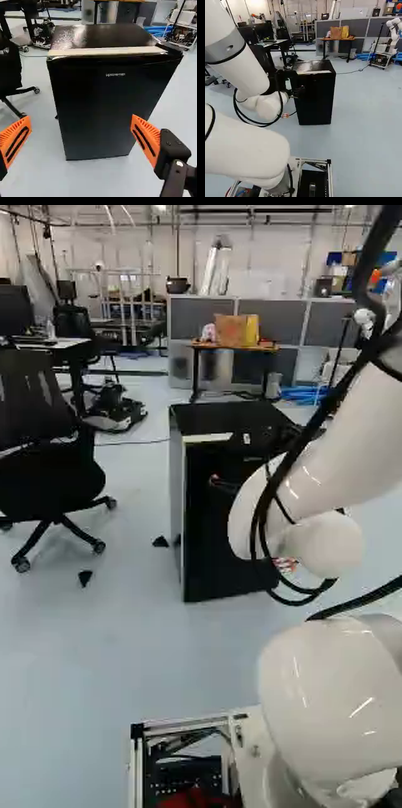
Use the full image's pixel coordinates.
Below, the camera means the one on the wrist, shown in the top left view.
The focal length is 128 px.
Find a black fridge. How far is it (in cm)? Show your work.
Location: (105, 102)
Endpoints: (52, 93), (166, 86)
Apparent span = √((166 - 52)² + (93 - 86)²) = 114 px
Actual span ≈ 45.2 cm
Depth = focal length · actual span / apparent span = 128 · 45.2 / 114 = 50.8 cm
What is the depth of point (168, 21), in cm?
229.8
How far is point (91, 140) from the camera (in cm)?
74.0
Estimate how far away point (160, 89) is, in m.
0.519
